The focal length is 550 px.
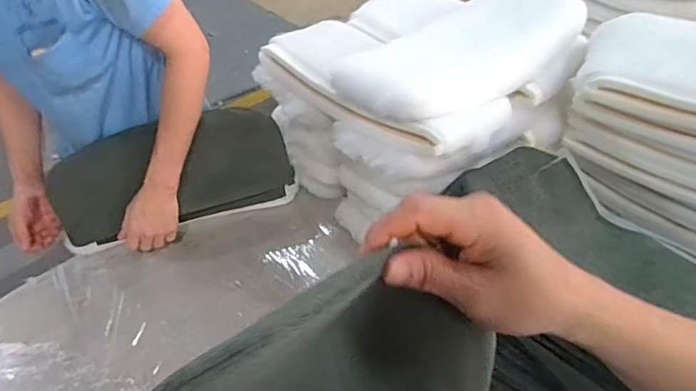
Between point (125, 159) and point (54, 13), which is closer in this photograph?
point (54, 13)

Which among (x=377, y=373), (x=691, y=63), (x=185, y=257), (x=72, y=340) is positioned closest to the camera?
(x=377, y=373)

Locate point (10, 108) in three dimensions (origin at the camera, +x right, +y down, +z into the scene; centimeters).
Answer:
(-67.6, -17.5, 110.9)

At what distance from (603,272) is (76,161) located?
876 millimetres

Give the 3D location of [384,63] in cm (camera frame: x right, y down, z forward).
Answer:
(6.9, -24.8, 103.9)

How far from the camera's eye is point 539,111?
3.213ft

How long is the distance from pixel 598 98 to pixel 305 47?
532mm

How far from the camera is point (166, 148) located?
99.6 cm

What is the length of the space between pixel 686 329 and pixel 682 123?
1.912 ft

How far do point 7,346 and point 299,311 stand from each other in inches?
34.10

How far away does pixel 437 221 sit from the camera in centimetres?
33.5

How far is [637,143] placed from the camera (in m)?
0.900

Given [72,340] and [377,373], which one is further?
[72,340]

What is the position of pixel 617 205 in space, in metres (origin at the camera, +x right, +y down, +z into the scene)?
(0.500, 0.018, 1.029)

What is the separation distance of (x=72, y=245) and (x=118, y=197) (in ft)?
0.552

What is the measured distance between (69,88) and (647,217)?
3.374 ft

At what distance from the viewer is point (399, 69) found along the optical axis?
3.391 ft

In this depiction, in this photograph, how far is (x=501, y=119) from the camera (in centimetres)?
87.0

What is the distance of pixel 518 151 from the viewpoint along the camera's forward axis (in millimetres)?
881

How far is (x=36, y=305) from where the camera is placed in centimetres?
102.4

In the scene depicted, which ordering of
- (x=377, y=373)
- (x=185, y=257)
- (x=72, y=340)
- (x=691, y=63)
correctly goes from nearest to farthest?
(x=377, y=373) < (x=691, y=63) < (x=72, y=340) < (x=185, y=257)

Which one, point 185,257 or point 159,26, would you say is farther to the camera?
point 185,257

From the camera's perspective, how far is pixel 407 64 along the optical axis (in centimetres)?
102.9
